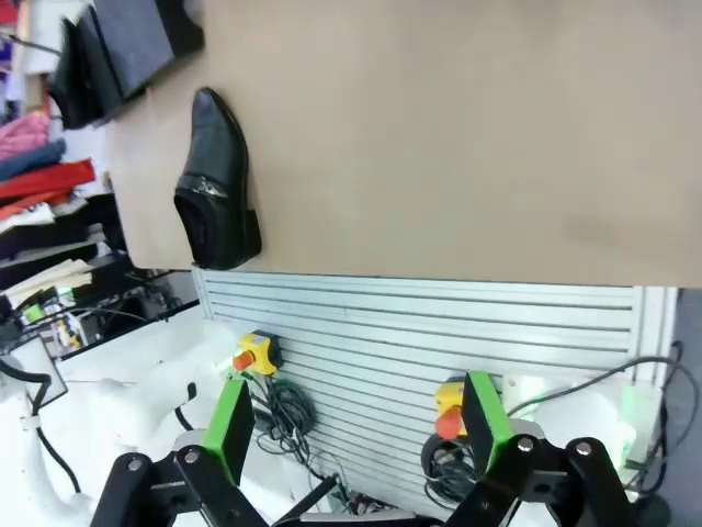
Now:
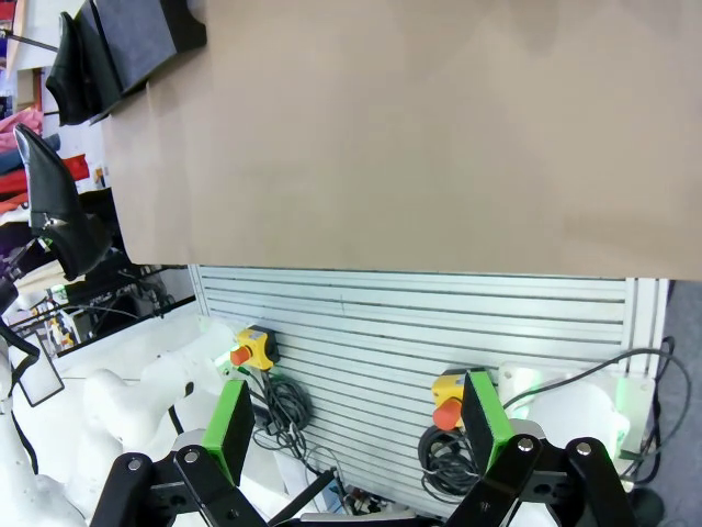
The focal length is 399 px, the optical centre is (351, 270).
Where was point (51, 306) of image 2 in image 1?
[58, 309]
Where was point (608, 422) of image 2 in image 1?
[613, 431]
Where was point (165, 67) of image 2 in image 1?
[164, 72]
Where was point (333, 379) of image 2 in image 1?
[337, 385]
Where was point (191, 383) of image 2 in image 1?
[193, 386]
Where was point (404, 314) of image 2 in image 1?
[407, 320]
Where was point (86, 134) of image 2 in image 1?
[92, 138]
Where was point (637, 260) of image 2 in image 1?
[645, 268]
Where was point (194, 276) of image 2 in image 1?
[198, 280]
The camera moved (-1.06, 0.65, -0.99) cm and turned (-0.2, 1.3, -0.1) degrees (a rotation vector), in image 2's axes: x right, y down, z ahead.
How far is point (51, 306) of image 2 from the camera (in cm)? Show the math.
In image 1: (58, 309)
Lens distortion: too large to triangulate
Estimated depth ≈ 259.6 cm
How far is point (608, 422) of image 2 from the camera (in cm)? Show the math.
In image 1: (613, 431)
Lens distortion: too large to triangulate
Estimated depth ≈ 44.5 cm
